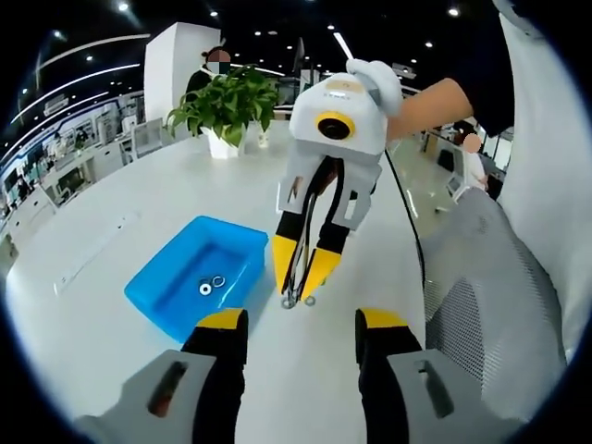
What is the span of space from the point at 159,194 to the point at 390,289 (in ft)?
1.832

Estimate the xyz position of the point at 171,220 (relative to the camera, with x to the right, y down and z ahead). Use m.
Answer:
(-0.260, -0.005, 0.335)

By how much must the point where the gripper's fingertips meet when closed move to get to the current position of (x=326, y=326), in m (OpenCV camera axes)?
(0.027, 0.060, 0.084)

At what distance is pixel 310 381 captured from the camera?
0.145 m

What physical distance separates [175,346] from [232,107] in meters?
0.537

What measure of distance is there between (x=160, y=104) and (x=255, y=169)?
3.074 m

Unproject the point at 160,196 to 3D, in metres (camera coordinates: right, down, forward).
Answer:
(-0.363, -0.069, 0.411)

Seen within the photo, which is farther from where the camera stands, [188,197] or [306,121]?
[188,197]

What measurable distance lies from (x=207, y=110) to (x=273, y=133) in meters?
0.628

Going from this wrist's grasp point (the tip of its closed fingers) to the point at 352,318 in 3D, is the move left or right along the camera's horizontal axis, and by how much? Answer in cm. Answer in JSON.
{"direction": "right", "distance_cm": 6.0}

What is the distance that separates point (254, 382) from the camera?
5.49 inches

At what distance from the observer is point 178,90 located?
1.974 metres

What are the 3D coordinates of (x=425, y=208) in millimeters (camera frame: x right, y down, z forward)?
(1554, -181, 2065)

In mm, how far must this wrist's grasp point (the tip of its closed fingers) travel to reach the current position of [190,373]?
83

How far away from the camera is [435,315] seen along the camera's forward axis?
0.212 meters

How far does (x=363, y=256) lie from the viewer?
11.63 inches

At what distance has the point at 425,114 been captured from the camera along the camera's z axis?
18.6cm

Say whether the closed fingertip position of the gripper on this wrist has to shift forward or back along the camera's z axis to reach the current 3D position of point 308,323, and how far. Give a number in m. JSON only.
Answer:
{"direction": "forward", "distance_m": 0.087}

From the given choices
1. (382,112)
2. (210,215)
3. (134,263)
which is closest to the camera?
(382,112)

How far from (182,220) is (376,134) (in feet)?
1.197

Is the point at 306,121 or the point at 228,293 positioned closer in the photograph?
the point at 306,121

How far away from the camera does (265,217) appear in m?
0.365

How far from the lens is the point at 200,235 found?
0.883ft

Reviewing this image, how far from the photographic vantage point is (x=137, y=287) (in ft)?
0.527

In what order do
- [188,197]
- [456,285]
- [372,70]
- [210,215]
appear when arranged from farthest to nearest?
[188,197]
[210,215]
[456,285]
[372,70]

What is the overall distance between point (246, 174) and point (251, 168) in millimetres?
45
